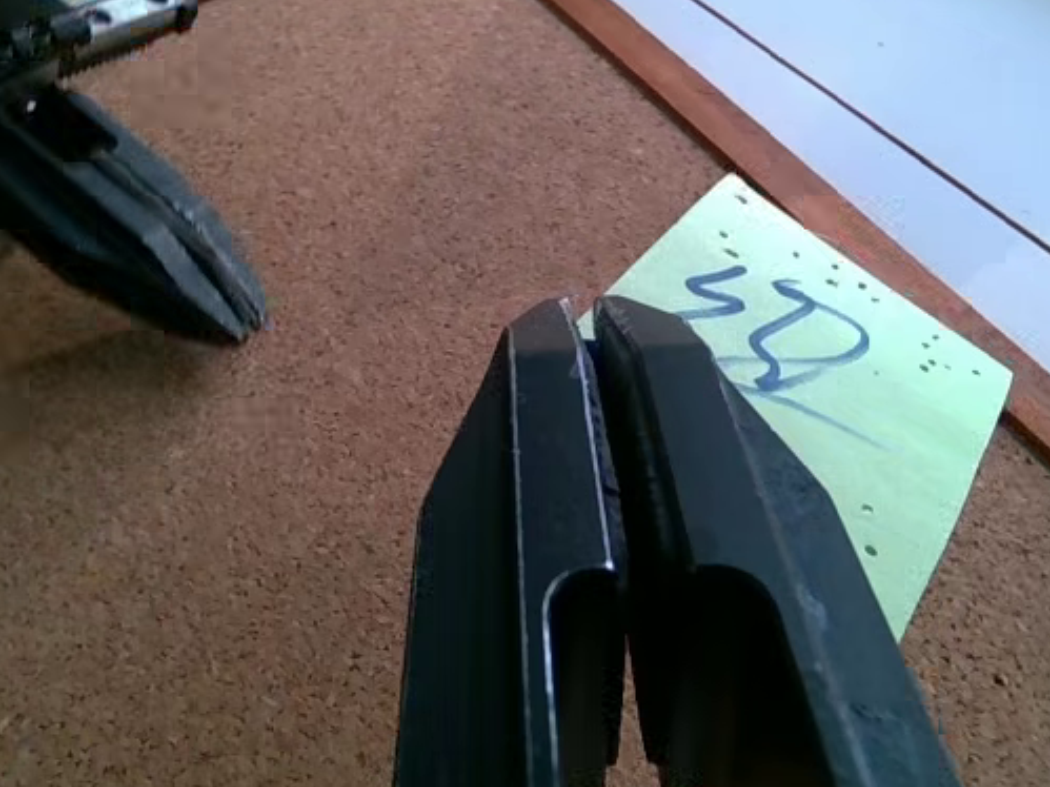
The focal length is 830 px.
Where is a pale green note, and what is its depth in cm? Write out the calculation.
Pixel: (886, 402)
Endpoints: (701, 200), (958, 510)
Size in the image = sqrt((958 - 701)^2 + (510 - 200)^2) = 403 px
Physical size: about 10.2 cm
Distance from the camera = focal length * physical size / size in the image = 830 * 10.2 / 403 = 21.0 cm
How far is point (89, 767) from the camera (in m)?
0.152
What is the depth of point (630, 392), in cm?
7.7
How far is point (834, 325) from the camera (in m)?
0.211
